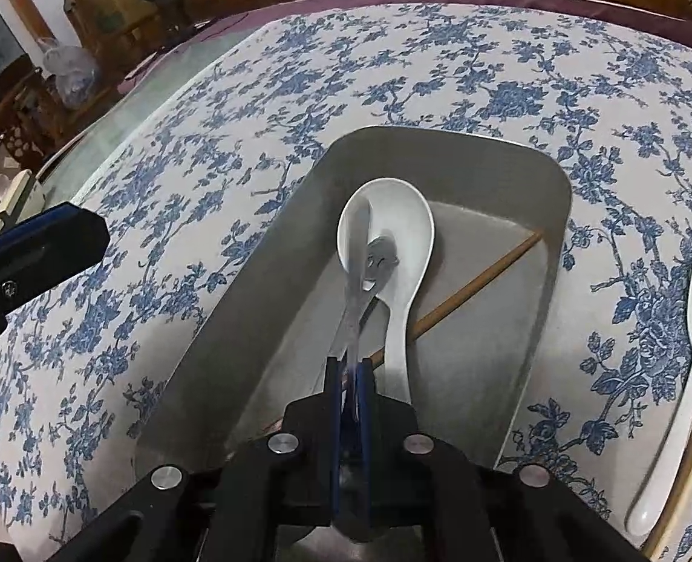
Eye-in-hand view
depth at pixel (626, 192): 0.181 m
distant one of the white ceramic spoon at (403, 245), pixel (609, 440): The white ceramic spoon at (403, 245)
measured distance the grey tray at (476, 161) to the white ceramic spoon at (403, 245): 0.058 m
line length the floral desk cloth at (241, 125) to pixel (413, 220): 0.242 m
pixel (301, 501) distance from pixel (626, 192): 0.241 m
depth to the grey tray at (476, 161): 0.174 m
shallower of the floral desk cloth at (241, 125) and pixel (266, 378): Pixel (266, 378)
